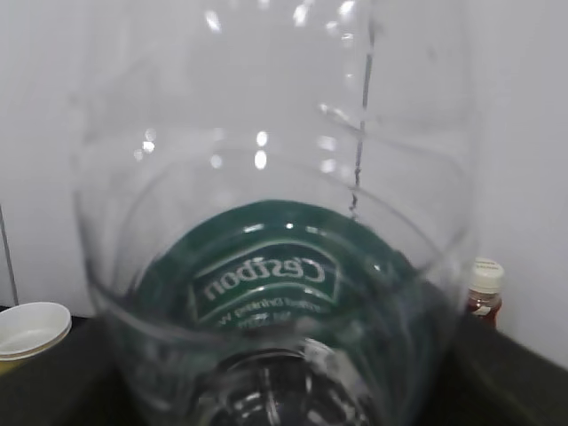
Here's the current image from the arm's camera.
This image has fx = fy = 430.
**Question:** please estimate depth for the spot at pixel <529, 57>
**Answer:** Depth: 339 millimetres.

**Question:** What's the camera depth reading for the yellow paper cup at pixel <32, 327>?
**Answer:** 367 millimetres, roughly.

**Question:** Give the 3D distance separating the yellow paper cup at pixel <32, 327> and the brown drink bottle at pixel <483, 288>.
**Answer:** About 368 millimetres.

